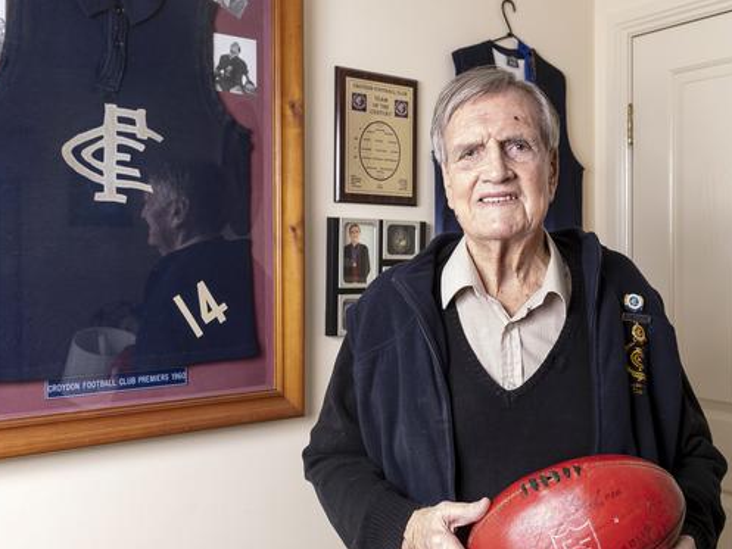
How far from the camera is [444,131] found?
1219 mm

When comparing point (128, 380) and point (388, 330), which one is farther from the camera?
point (128, 380)

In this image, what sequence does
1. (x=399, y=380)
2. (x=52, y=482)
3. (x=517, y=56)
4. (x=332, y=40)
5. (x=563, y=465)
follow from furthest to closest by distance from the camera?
(x=517, y=56)
(x=332, y=40)
(x=52, y=482)
(x=399, y=380)
(x=563, y=465)

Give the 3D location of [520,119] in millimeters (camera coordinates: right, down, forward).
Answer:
(246, -246, 1144)

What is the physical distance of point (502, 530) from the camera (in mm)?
937

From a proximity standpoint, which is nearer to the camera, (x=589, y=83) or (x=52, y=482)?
(x=52, y=482)

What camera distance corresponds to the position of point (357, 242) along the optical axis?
5.82ft

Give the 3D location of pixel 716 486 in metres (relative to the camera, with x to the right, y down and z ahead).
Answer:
(0.54, 0.33, 1.13)

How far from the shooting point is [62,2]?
52.5 inches

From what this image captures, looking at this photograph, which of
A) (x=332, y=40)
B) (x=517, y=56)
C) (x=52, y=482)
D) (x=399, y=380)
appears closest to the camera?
(x=399, y=380)

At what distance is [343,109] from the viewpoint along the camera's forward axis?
1.73 metres

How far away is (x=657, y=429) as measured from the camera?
1.17 meters

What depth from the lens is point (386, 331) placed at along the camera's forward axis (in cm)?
117

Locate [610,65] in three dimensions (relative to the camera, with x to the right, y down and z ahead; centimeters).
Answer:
(77, -66, 227)

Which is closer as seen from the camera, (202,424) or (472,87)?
(472,87)

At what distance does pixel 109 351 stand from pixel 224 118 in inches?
21.6

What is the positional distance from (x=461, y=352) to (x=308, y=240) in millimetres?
674

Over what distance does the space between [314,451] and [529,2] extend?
1.58 metres

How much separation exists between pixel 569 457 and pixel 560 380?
11 centimetres

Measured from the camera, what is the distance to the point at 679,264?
2.10 meters

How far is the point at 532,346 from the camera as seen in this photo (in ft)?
3.72

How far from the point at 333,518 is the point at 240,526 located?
529 mm

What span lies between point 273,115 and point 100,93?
1.26 feet
